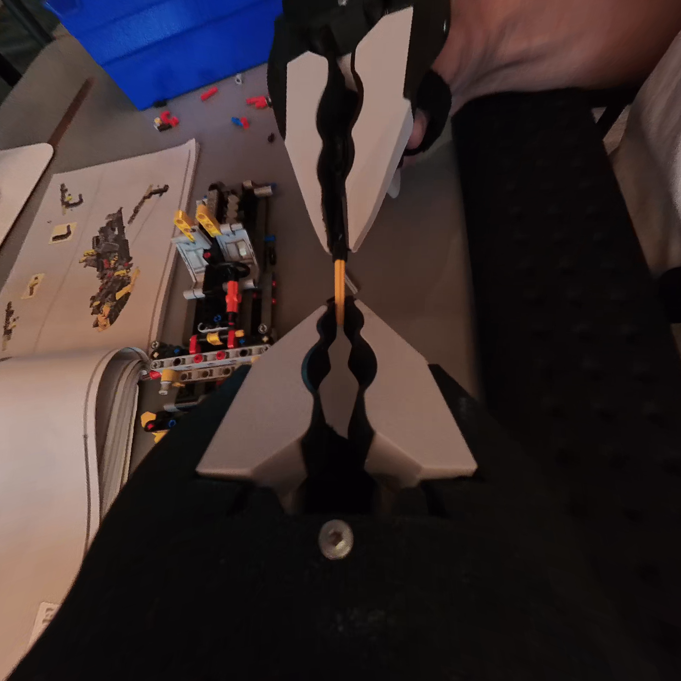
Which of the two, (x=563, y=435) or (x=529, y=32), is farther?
(x=529, y=32)

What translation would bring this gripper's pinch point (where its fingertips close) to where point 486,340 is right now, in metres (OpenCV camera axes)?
(0.090, 0.014, 0.024)

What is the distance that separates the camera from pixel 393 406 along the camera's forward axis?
0.081 meters

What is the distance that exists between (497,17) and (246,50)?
0.302m

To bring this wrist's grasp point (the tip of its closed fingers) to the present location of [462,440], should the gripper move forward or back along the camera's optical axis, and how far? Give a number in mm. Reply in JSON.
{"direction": "back", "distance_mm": 81}

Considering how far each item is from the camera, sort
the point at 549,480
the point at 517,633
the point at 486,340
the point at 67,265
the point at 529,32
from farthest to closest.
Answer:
1. the point at 67,265
2. the point at 529,32
3. the point at 486,340
4. the point at 549,480
5. the point at 517,633

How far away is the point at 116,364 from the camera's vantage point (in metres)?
0.213

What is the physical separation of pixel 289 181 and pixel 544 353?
0.259 metres

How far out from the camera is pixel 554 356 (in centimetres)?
15.9

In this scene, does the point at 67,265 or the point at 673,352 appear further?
the point at 67,265

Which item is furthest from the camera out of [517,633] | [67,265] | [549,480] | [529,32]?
[67,265]

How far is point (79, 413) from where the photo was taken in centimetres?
18.3

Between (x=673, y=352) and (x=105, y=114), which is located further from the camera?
(x=105, y=114)

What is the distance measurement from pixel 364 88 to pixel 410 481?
15.7 cm

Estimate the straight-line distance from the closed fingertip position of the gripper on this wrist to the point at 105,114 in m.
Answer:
0.492

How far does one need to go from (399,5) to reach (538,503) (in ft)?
0.625

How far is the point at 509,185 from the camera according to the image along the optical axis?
207mm

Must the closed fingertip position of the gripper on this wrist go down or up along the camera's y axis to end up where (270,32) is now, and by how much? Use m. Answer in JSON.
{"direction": "up", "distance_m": 0.348}

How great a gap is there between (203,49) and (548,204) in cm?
41.5

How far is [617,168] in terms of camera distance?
21.6cm

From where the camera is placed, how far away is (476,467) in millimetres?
65

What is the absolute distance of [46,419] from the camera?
186mm

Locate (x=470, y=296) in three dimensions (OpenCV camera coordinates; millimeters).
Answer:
(92, -31, 203)

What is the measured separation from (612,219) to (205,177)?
351mm

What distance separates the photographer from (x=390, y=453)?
2.70 inches

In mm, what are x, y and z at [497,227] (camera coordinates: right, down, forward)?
(108, -78, 197)

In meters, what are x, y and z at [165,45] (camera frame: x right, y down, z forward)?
(-0.198, -0.334, 0.323)
